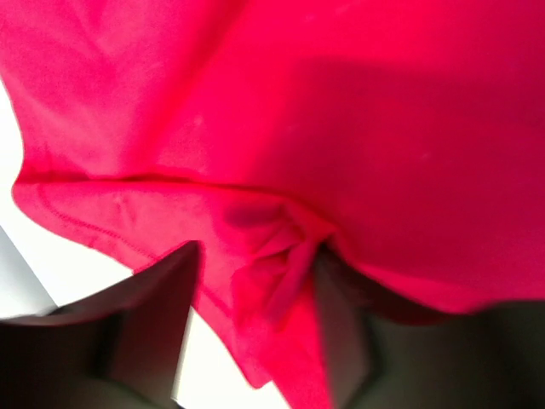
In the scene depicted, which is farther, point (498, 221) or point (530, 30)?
point (498, 221)

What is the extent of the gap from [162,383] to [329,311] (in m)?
0.059

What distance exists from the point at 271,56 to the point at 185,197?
76mm

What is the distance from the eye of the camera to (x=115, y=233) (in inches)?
7.59

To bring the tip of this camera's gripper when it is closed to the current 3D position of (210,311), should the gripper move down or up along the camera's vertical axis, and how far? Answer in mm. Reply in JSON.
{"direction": "down", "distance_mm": 38}

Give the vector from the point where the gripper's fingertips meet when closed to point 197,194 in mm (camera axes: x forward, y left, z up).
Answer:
(1, 27, 24)

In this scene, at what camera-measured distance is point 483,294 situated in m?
0.129

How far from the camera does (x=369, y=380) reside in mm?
75

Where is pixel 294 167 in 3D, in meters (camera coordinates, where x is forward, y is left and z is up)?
(0.125, -0.009, 0.016)

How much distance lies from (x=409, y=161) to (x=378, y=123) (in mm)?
15

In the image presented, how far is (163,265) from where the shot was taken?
111 mm

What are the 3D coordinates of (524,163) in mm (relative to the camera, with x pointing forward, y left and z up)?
(91, -70, 13)

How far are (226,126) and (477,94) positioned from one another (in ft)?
0.272

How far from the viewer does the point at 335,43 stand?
3.73 inches

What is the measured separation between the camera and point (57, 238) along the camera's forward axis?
29.5 centimetres

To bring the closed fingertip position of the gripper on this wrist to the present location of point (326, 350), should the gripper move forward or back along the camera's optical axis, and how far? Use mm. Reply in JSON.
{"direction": "back", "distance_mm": 24}

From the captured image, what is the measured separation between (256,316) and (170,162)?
0.080m

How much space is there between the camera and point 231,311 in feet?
0.557

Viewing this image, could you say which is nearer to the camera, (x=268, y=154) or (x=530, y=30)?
(x=530, y=30)

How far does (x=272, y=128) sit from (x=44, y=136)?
0.147 meters

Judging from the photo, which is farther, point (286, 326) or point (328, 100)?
point (286, 326)

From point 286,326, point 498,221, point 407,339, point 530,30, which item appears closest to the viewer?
point 407,339

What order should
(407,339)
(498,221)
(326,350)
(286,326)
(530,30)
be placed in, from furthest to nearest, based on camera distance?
(286,326) > (326,350) > (498,221) > (530,30) > (407,339)

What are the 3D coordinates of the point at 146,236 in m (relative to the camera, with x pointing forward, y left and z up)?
(0.180, 0.066, -0.014)

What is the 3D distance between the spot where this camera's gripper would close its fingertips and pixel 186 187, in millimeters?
43

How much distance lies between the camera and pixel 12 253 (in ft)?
1.295

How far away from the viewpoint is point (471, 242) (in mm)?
111
